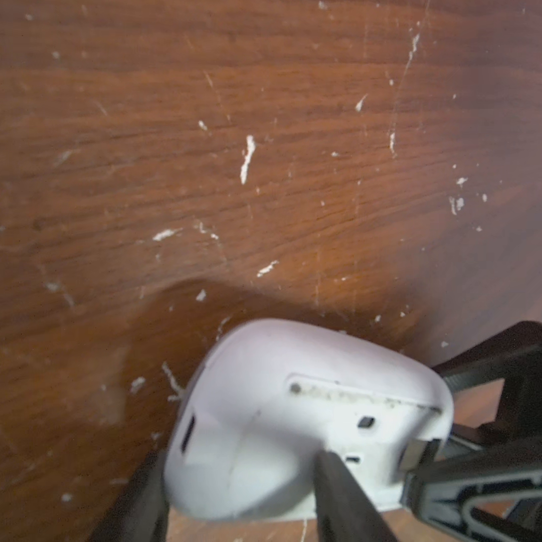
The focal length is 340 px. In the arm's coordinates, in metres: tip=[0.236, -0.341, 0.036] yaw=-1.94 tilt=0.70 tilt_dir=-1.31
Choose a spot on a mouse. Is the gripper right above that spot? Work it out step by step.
Mouse: at (278, 409)
Spot straight below the gripper: (238, 449)
Gap right in the picture ~ 0.005 m
Gap up in the picture ~ 0.015 m
Picture right, in the arm's axes = (cos(yaw), sin(yaw)) = (cos(-1.94), sin(-1.94)) = (-0.361, -0.933)
Picture up, in the arm's axes = (-sin(yaw), cos(yaw)) = (0.933, -0.361)
Move = gap right * picture right + gap up * picture up = 0.005 * (-0.361, -0.933) + 0.015 * (0.933, -0.361) = (0.012, -0.010) m
Goal = tip + move = (0.236, -0.341) + (0.012, -0.010) = (0.248, -0.351) m
Length of the move = sqrt(0.012**2 + (-0.010)**2) = 0.016 m
Lined up (within 0.02 m)? 0.016 < 0.02, so yes
